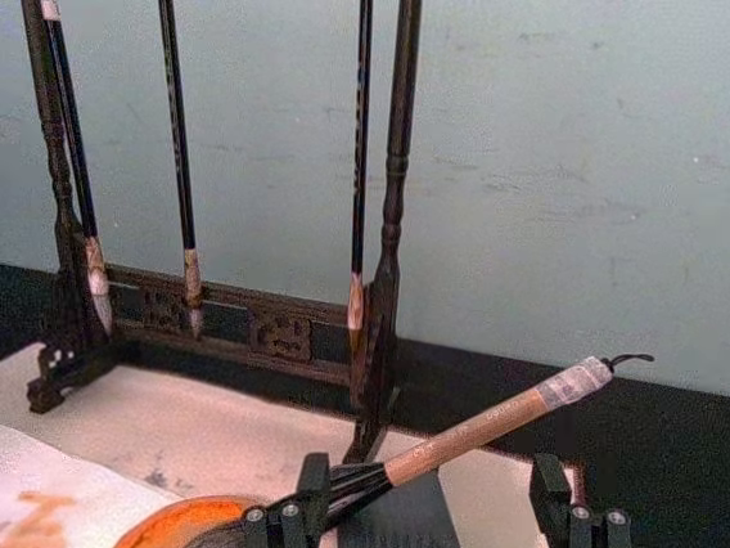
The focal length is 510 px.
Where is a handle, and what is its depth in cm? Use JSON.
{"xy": [584, 378], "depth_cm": 23.2}
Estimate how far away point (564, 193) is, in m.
0.443
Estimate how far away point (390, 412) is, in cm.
38.9
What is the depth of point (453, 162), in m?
0.458
